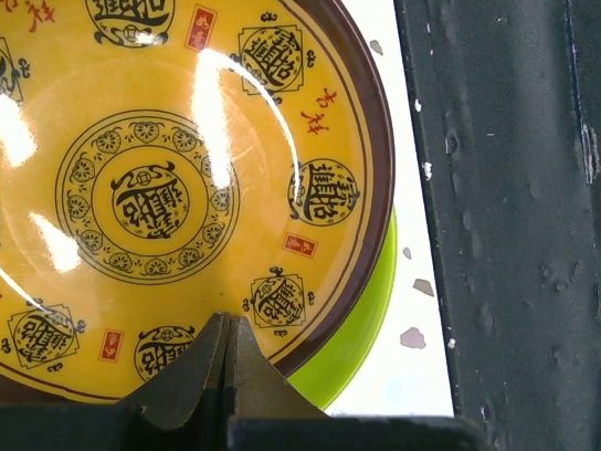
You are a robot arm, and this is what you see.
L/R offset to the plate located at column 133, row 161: Left 2.8 centimetres.
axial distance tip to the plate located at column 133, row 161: 2.7 centimetres.
